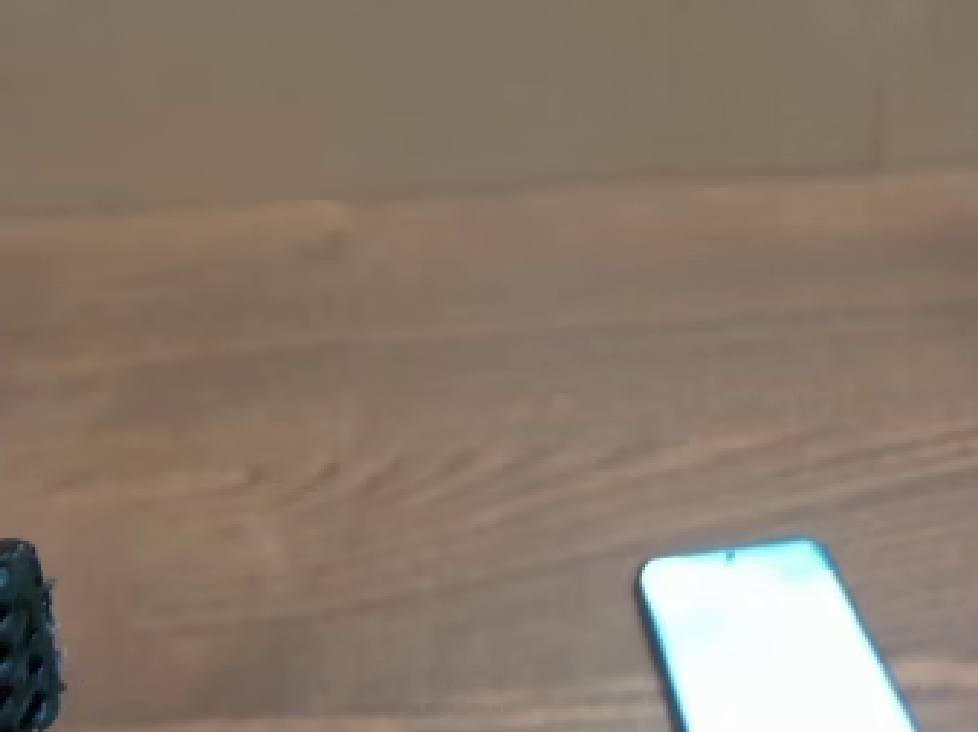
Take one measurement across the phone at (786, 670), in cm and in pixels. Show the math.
Actual size ≈ 7.6 cm
Edge pixels: (673, 703), (873, 645)
Size in pixels = √((873 - 673)² + (703 - 645)²) = 208 px
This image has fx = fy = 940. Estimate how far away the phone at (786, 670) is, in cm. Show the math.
Depth = focal length × actual size / size in pixels = 940 × 7.6 / 208 = 34.3 cm
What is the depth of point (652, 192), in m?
0.632
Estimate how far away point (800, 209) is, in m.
0.608
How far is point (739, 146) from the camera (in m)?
0.645
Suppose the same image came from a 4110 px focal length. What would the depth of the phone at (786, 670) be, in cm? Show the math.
Depth = focal length × actual size / size in pixels = 4110 × 7.6 / 208 = 150.2 cm
